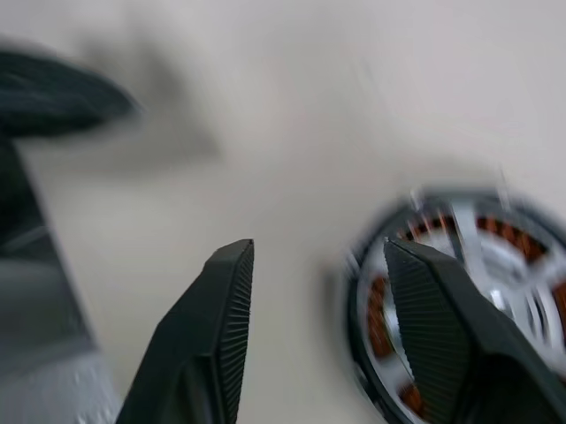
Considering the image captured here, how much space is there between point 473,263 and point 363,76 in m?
0.106

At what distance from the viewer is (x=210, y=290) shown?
2.78 inches

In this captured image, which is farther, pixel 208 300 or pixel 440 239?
pixel 440 239

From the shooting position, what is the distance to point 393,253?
0.100 meters

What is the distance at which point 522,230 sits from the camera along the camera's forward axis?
13.7cm

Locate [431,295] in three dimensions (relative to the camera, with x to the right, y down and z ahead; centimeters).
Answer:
(3.2, 1.7, 7.2)

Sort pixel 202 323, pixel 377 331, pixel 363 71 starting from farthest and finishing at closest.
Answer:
pixel 363 71
pixel 377 331
pixel 202 323

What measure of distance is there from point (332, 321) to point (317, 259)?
0.024 meters

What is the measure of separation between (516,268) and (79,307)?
180 millimetres

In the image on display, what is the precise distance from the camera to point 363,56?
0.607 ft

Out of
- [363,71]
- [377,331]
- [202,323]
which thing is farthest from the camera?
[363,71]

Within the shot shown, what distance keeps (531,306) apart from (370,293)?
0.201 ft

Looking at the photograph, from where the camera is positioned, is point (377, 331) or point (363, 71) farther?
point (363, 71)

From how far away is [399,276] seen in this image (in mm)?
92

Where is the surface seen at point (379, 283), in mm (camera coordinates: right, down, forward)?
(39, 27, 134)

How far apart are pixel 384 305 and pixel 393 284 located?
3.8 centimetres

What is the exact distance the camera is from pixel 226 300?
6.7 cm

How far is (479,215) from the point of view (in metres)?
0.138

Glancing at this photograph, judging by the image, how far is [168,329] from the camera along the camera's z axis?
63 mm

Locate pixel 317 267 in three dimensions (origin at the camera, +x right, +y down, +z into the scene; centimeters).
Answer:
(1.6, 2.2, 13.9)

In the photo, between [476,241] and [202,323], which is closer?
[202,323]

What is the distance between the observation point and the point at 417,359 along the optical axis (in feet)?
0.254
